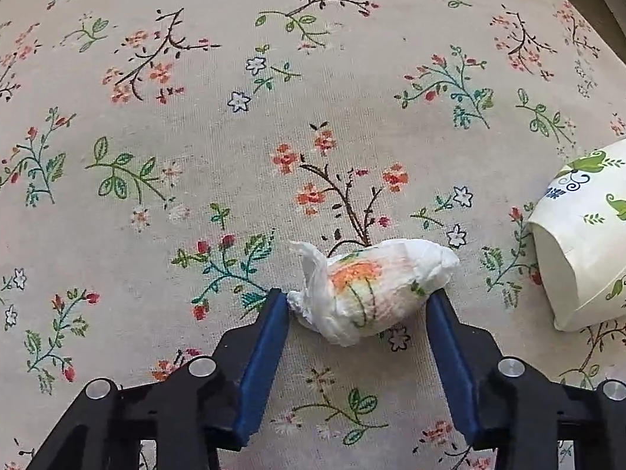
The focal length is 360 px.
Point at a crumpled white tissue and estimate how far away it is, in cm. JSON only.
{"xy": [371, 285], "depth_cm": 10.6}
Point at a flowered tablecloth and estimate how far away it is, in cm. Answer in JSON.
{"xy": [242, 61], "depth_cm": 14.2}
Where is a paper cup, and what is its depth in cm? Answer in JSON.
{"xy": [613, 237], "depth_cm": 11.8}
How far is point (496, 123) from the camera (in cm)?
16.3
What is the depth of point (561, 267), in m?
0.122
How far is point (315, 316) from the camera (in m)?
0.107
